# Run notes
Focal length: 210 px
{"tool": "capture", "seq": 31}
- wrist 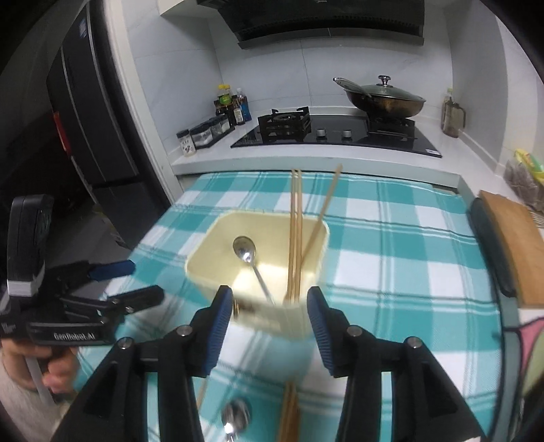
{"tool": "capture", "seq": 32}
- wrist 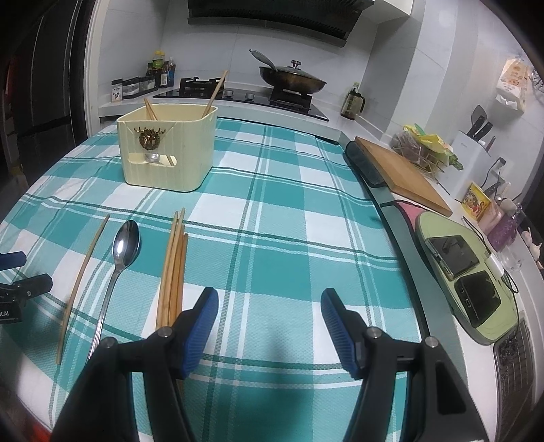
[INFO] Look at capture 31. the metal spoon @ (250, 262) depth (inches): 14.0
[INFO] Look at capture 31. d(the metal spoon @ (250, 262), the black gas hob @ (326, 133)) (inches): 22.6
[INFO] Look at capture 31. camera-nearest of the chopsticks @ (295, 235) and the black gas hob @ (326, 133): chopsticks
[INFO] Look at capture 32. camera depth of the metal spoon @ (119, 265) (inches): 8.2
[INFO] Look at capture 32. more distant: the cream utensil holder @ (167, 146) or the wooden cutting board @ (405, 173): wooden cutting board
